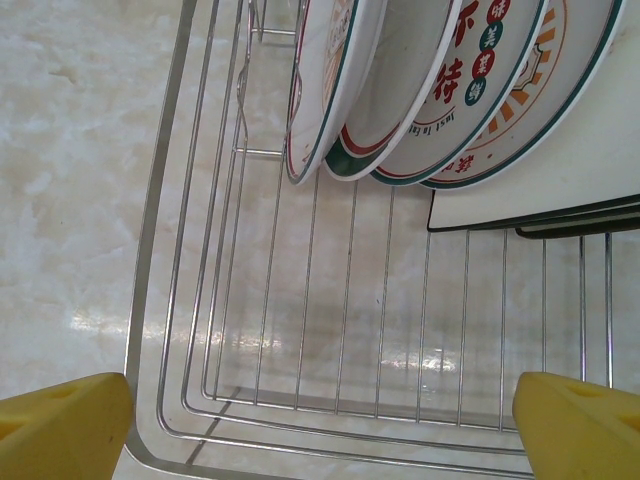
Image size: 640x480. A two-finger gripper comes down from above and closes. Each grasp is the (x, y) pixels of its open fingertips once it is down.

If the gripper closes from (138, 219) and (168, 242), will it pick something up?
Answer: Yes

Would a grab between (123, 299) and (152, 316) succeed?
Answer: Yes

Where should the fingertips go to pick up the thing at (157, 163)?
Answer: [[128, 249], [164, 264]]

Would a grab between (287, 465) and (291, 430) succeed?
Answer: Yes

